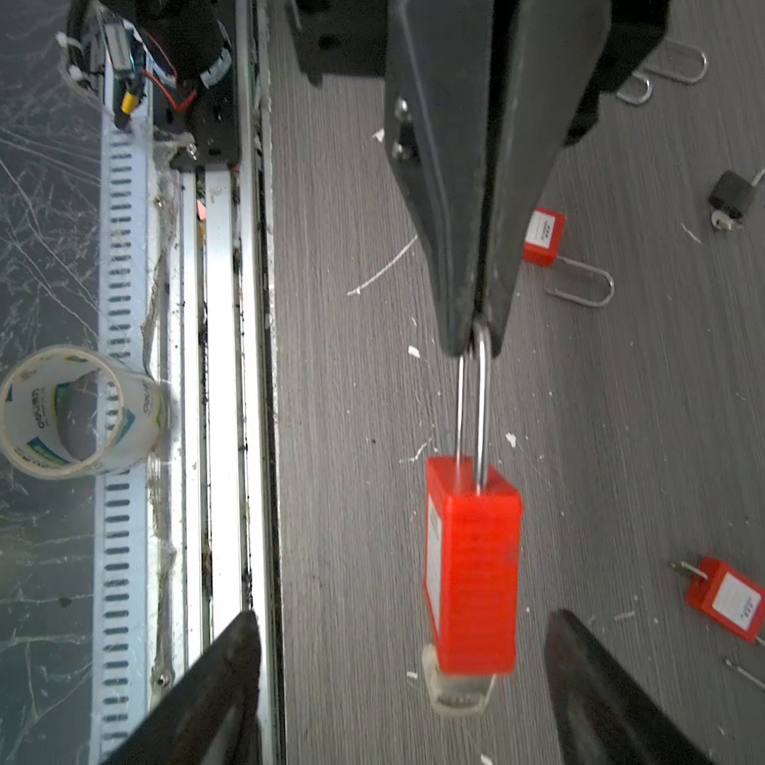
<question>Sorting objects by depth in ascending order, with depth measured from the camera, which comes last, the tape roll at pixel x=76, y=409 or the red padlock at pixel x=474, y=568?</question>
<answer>The tape roll</answer>
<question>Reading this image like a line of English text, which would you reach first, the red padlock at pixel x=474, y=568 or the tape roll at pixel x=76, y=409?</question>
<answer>The tape roll</answer>
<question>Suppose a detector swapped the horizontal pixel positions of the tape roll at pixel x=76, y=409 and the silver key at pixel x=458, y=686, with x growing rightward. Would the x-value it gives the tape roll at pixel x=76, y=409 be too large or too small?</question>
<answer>Too large</answer>
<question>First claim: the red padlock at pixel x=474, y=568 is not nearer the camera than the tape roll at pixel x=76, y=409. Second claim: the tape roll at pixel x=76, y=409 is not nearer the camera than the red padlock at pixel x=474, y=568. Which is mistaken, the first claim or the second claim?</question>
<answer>The first claim</answer>
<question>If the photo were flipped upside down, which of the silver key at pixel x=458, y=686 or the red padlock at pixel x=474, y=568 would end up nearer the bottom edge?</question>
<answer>The red padlock</answer>
